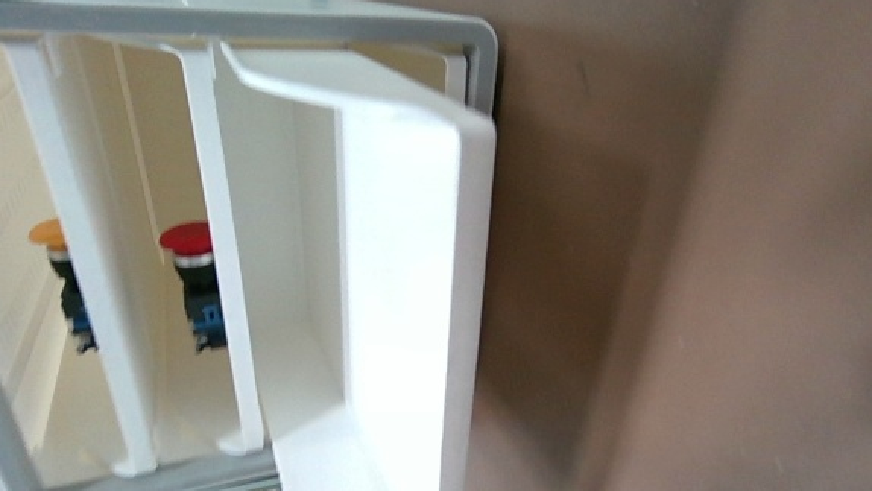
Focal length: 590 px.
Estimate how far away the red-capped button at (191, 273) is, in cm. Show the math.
Real span ≈ 8.2 cm
Edges: (182, 224), (205, 349)
Apparent span = √((205 - 182)² + (349 - 224)²) = 127 px
Distance = focal length · real span / apparent span = 590 · 8.2 / 127 = 38.1 cm
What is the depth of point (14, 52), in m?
0.24
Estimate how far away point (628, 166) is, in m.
0.24
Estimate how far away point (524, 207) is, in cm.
32.8
